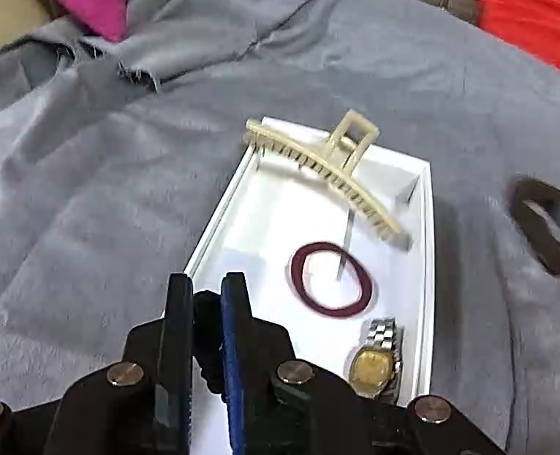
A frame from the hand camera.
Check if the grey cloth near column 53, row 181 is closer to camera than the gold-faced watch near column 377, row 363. no
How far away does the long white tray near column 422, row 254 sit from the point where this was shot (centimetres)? 27.7
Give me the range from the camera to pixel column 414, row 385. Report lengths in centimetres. 21.3
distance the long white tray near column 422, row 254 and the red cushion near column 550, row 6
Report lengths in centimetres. 87.4
